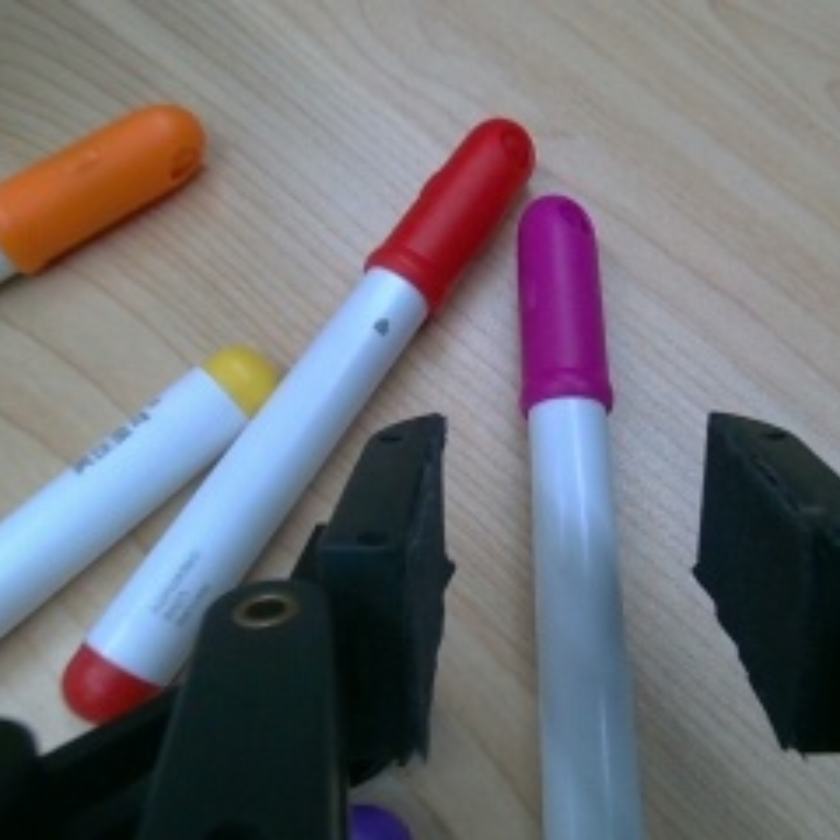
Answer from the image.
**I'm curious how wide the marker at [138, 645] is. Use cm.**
about 1.3 centimetres

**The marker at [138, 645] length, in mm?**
about 134 millimetres

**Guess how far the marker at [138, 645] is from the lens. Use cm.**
about 11.9 centimetres

